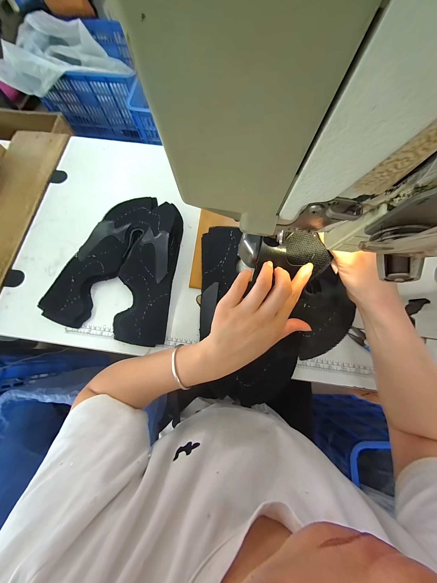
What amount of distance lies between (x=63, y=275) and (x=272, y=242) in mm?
446

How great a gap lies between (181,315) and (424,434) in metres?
0.41

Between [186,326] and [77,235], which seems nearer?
[186,326]

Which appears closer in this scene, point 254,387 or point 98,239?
point 254,387

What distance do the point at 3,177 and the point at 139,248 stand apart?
478mm

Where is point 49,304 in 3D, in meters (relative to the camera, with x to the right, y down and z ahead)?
(-0.367, 0.029, 0.443)

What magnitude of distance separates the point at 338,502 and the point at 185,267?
16.60 inches

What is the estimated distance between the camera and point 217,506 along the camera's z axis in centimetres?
18.9

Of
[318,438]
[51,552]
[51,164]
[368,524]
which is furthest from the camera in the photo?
[318,438]

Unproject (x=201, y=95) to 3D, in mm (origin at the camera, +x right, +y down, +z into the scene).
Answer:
(-7, -77, 80)

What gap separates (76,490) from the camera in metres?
0.17

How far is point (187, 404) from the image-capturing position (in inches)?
20.29

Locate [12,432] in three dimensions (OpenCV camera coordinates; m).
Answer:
(-0.614, 0.420, 0.608)

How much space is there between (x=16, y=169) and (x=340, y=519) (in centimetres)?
93.1

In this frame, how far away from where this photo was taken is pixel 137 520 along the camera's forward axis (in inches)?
6.48

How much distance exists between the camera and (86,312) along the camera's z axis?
0.43m

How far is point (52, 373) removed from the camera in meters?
0.83

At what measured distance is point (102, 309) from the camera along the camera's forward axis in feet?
1.46

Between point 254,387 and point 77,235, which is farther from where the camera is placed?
point 77,235

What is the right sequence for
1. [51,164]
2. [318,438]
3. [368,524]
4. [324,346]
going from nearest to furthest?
[368,524] → [324,346] → [51,164] → [318,438]

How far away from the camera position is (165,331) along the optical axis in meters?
0.43

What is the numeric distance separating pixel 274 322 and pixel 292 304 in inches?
1.26

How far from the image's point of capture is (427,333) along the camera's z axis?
0.42 m
